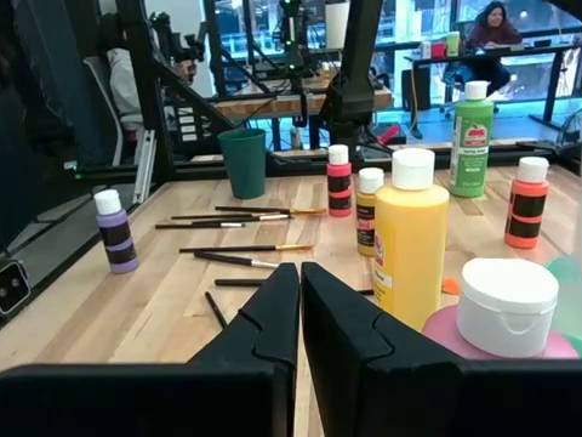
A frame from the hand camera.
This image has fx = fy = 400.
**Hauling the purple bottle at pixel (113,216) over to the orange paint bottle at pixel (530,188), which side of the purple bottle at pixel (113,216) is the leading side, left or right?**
right

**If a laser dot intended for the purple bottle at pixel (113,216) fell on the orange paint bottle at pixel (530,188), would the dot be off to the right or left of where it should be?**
right

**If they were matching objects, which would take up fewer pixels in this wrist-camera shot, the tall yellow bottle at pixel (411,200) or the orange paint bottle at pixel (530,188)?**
the orange paint bottle

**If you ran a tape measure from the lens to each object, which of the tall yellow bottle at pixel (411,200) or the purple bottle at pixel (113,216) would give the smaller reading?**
the tall yellow bottle

